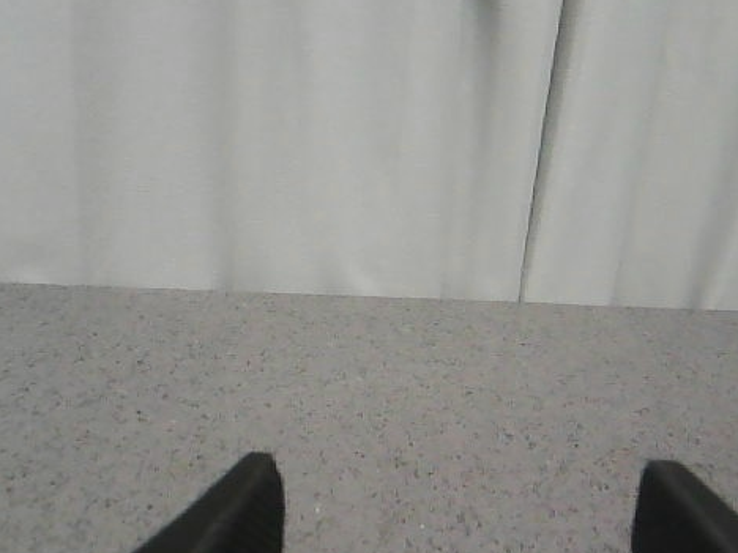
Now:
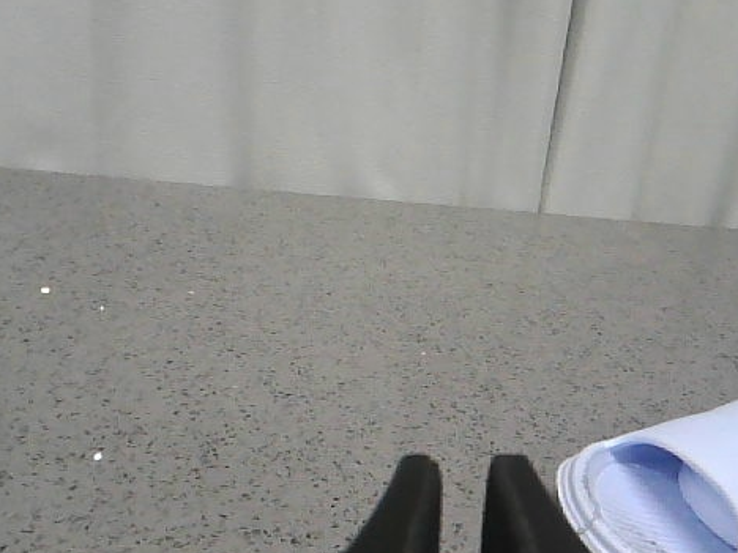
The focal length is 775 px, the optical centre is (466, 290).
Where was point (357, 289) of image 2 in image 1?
[337, 406]
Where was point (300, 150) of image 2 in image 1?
[283, 251]
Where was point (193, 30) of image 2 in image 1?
[176, 147]
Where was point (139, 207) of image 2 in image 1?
[124, 321]
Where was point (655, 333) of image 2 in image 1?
[630, 441]
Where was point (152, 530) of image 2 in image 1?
out of view
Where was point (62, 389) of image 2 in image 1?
[44, 546]
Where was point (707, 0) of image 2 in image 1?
[676, 96]
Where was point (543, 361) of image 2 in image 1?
[519, 482]
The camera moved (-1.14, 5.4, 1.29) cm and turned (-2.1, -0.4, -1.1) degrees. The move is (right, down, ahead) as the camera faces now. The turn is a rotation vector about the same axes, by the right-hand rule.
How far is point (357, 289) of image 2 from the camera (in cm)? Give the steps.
In image 1: (337, 406)
Lens distortion: small
Corrected for the turn = (337, 406) rotated by (2.1, 0.4, 1.1) degrees = (341, 375)
Disparity in y = 375 - 289 = 86 px
Pixels from centre = 375 - 290 = 85 px
Depth = (focal length * move down - pixels from centre * move ahead) / disparity = (775 * 5.4 - 85 * 1.29) / 86 = (4185 - 109.65) / 86 = 4075.35 / 86 = 47.4 cm
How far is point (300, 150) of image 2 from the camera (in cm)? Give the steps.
In image 1: (283, 251)
Lens distortion: small
Corrected for the turn = (283, 251) rotated by (2.1, 0.4, 1.1) degrees = (289, 219)
Disparity in y = 219 - 150 = 69 px
Pixels from centre = 219 - 290 = -71 px
Depth = (focal length * move down - pixels from centre * move ahead) / disparity = (775 * 5.4 - (-71) * 1.29) / 69 = (4185 - (-91.59)) / 69 = 4276.59 / 69 = 62.0 cm
